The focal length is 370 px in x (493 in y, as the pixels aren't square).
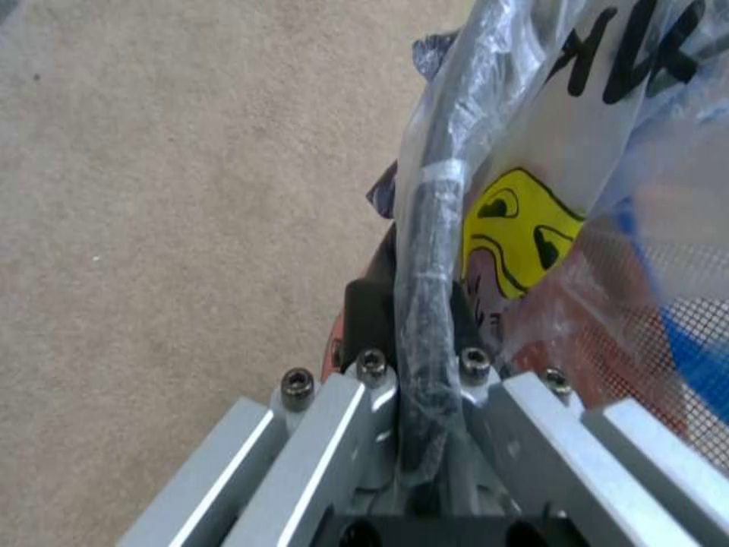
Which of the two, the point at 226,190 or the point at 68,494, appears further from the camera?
the point at 226,190

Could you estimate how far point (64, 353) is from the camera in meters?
0.357

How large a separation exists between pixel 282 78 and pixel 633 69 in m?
0.470

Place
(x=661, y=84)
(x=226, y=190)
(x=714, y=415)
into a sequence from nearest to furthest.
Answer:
(x=661, y=84)
(x=714, y=415)
(x=226, y=190)

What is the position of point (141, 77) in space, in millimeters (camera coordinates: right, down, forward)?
(-281, -186, 466)

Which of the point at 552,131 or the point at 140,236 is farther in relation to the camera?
the point at 140,236

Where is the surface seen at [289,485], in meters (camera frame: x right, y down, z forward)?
(-0.013, 0.027, 0.063)

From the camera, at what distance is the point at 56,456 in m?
0.333

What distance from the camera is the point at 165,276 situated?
15.86 inches

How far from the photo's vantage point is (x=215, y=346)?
0.396 metres

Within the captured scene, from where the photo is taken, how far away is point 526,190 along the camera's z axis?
0.562ft

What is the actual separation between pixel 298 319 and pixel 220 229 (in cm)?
12.1

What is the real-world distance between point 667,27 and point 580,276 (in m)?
0.112

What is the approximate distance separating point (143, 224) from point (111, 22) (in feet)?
0.785

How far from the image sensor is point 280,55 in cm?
53.4

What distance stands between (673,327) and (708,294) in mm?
21

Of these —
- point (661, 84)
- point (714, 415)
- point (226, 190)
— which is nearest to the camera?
point (661, 84)

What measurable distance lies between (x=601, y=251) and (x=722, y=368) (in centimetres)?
6.7

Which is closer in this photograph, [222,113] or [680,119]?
[680,119]

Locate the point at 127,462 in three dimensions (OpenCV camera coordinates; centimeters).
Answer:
(-22.2, 13.4, 34.6)

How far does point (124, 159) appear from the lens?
1.408 feet

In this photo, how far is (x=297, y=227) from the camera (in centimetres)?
46.2

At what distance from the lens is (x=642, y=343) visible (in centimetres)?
20.5
